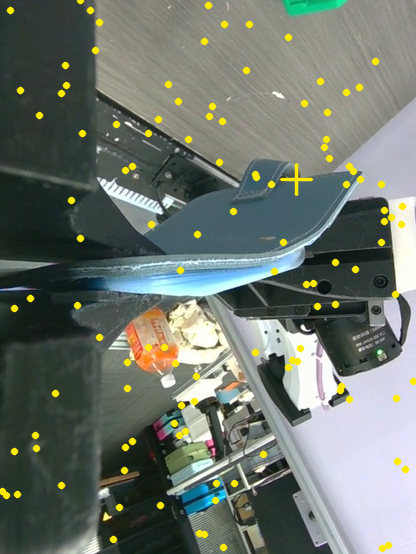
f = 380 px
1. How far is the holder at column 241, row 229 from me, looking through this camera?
0.15m
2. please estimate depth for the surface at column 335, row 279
0.21m
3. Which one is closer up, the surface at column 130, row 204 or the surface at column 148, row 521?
the surface at column 130, row 204
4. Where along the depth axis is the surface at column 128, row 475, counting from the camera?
2.92m
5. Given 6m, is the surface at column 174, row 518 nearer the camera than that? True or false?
true
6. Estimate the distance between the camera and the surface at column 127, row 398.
3.84m
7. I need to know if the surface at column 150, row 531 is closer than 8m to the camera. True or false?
true
